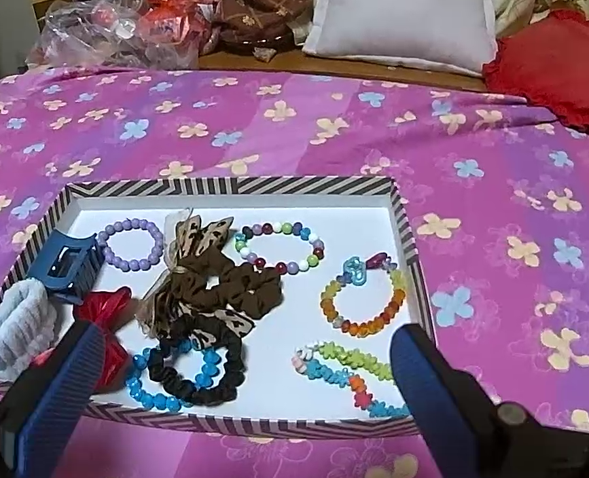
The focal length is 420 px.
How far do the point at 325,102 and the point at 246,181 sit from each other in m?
0.239

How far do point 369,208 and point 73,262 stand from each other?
0.275 metres

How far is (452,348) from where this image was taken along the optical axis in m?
0.287

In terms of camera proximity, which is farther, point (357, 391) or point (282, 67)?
point (282, 67)

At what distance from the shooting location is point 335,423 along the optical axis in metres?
0.216

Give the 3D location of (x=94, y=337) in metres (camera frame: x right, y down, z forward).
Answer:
(-0.055, 0.029, 0.105)

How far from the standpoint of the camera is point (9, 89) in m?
0.663

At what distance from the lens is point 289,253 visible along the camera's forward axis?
0.359 metres

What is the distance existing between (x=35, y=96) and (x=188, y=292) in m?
0.631

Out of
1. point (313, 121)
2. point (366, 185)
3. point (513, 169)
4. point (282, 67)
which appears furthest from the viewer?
point (282, 67)

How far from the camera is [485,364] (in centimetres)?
27.5

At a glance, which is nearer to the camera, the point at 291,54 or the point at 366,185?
the point at 366,185

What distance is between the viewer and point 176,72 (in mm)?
700

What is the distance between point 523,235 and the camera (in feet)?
1.208

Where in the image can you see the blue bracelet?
[153, 391]

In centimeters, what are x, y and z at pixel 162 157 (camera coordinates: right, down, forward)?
(-16.1, -9.9, 48.3)

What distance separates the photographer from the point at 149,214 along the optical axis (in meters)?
0.397

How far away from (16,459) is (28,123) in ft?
2.255
